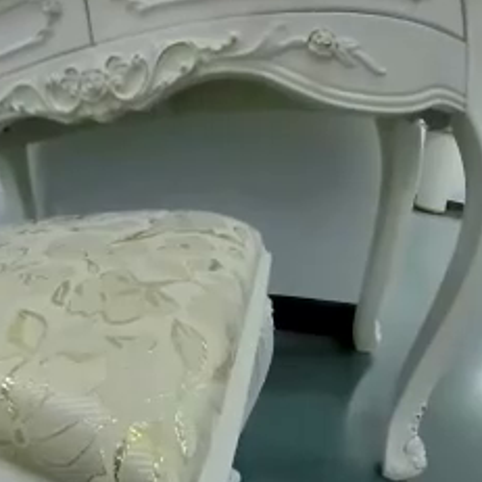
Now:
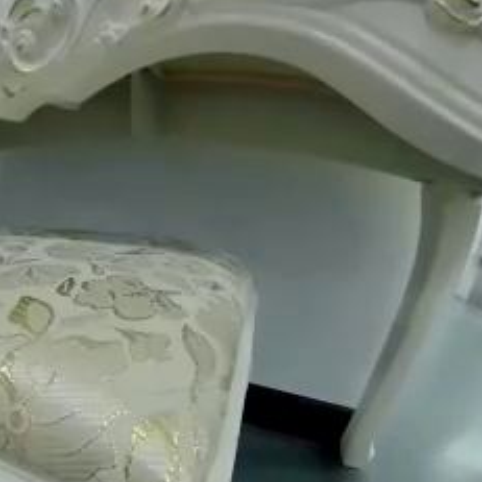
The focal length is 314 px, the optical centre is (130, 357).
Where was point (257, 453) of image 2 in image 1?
[292, 349]
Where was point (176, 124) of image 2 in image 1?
[186, 102]
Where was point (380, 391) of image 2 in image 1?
[372, 286]
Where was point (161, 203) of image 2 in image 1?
[182, 162]
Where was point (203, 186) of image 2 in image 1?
[212, 144]
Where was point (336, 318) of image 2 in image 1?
[330, 230]
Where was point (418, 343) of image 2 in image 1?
[393, 237]
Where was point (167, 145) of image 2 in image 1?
[181, 117]
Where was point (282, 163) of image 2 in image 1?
[269, 118]
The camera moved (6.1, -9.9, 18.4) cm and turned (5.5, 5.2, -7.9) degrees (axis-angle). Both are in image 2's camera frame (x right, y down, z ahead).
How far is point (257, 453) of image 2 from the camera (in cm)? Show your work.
Same point in image 1: (292, 349)
Lens distortion: too large to triangulate
Depth by eye ≈ 60.8 cm
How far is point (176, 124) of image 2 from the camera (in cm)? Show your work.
Same point in image 1: (186, 102)
Lens distortion: too large to triangulate
Depth by eye ≈ 41.1 cm
